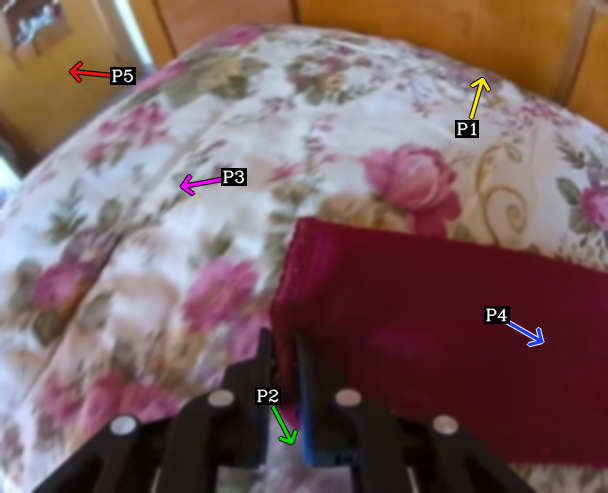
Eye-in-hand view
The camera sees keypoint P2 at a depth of 9.8 centimeters.
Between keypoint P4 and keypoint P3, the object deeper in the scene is keypoint P3.
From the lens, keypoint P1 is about 23.3 centimeters away.
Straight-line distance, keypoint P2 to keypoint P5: 192.7 centimeters.
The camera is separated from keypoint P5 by 115.4 centimeters.
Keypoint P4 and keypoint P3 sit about 20.2 centimeters from each other.
